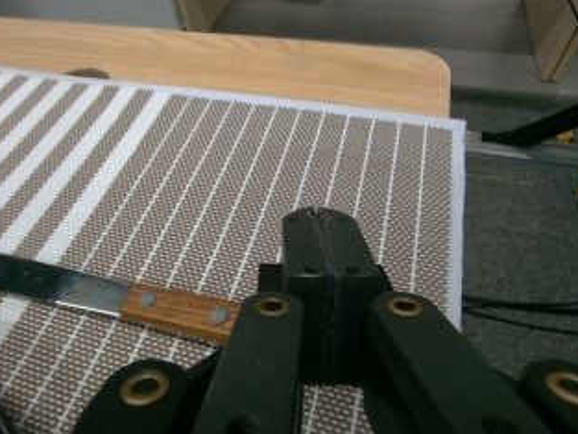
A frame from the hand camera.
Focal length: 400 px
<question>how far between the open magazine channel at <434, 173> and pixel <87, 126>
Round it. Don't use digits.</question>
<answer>open magazine channel not found</answer>
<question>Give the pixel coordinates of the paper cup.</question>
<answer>not in frame</answer>
<question>Locate the striped placemat with one point.</question>
<answer><196, 170></answer>
<question>Point to a knife.</question>
<answer><67, 294></answer>
<question>How far does the camera sit from pixel <421, 263>? Round it. Don't use digits.</question>
<answer>fifteen centimetres</answer>
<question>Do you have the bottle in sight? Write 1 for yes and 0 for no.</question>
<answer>0</answer>
